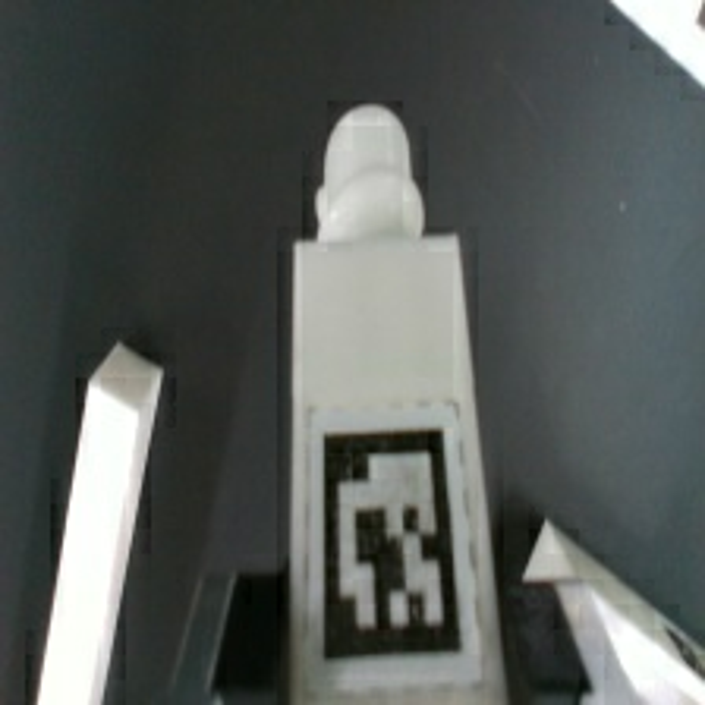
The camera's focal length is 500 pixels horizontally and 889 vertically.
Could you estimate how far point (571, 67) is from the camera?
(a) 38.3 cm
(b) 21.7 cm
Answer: b
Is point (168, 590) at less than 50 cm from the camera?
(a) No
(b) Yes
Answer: b
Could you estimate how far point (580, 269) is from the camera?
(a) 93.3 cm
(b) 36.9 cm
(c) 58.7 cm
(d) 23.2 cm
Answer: d
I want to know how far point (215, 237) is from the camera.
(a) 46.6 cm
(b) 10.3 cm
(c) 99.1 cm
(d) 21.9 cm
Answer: d
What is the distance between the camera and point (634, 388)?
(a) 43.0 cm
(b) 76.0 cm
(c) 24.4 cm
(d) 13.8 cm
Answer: c
